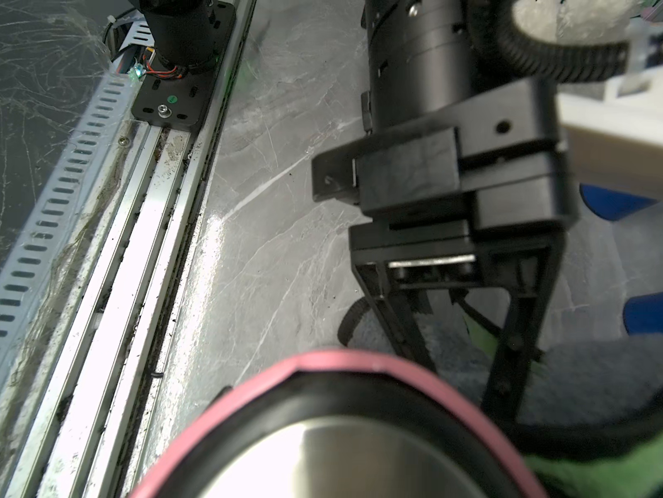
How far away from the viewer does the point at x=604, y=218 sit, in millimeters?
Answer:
I'd estimate 349 mm.
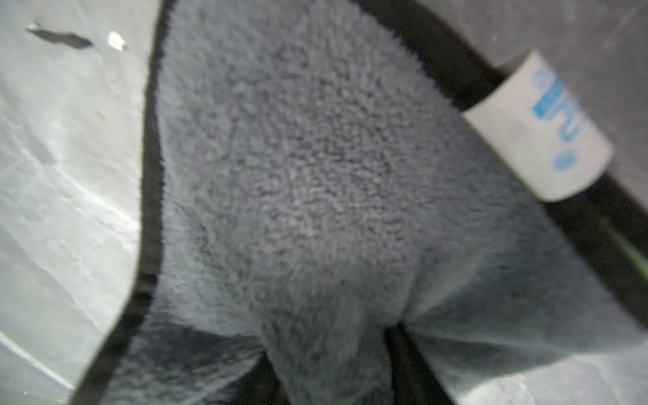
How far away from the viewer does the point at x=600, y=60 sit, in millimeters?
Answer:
I'd estimate 61 mm.
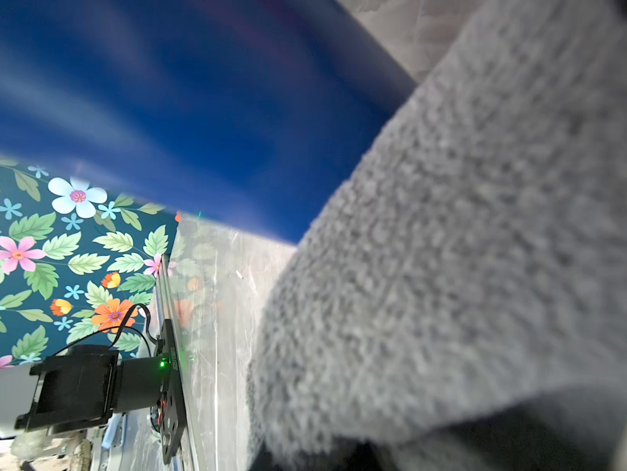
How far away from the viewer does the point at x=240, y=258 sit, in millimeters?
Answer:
I'd estimate 278 mm.
